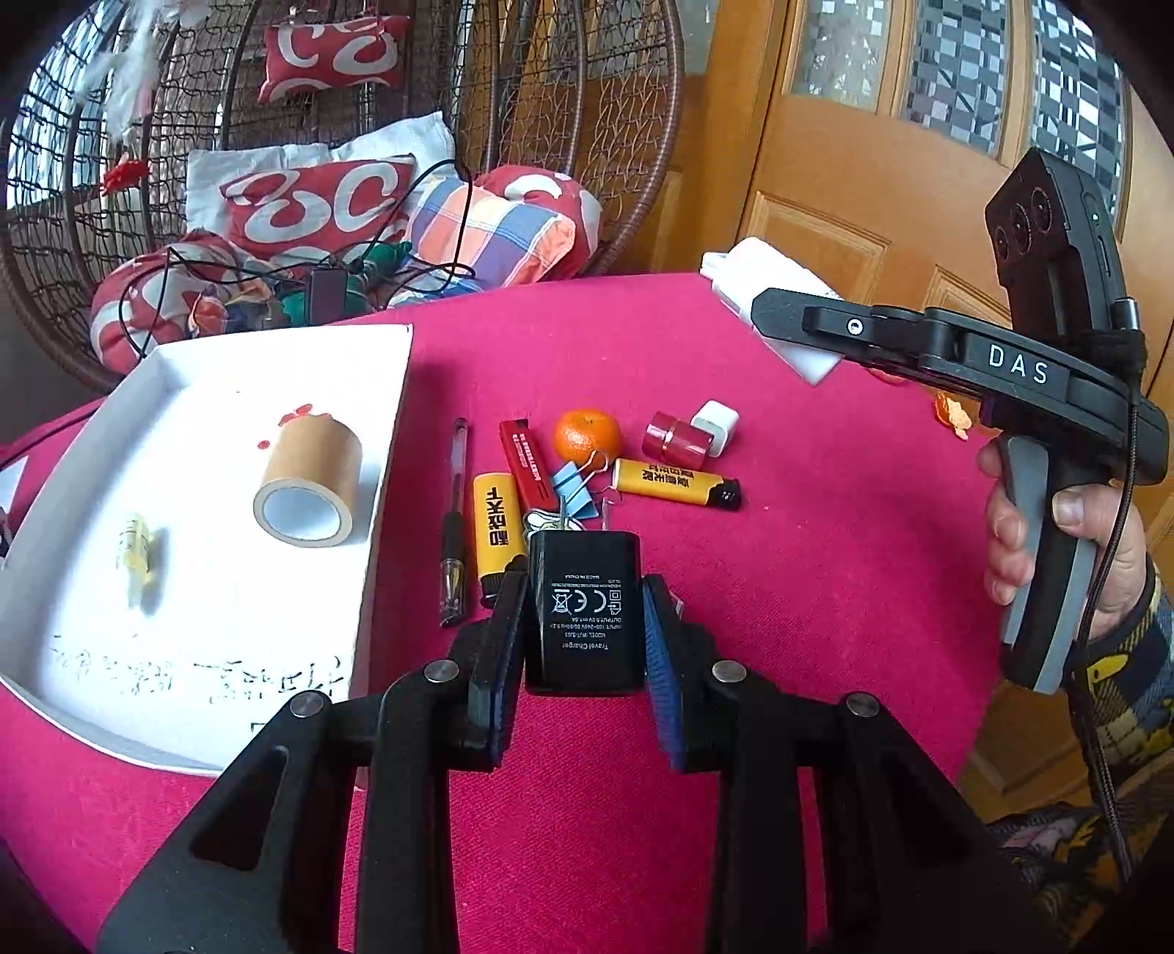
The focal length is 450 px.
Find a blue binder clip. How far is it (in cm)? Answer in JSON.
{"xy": [577, 489], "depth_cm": 23.8}
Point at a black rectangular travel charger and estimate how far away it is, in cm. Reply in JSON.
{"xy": [585, 611], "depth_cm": 10.2}
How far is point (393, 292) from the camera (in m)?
0.54
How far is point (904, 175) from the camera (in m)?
0.38
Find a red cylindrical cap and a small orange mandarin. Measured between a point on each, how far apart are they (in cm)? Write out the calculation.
Red cylindrical cap: pixel (677, 439), depth ≈ 26.8 cm
Small orange mandarin: pixel (585, 435), depth ≈ 25.3 cm
Difference in the image plane ≈ 5.5 cm
Depth difference = 26.8 − 25.3 = 1.5 cm
Distance = √(difference in the image plane² + depth difference²) = √(5.5² + 1.5²) = 5.7 cm
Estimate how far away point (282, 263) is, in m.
0.55
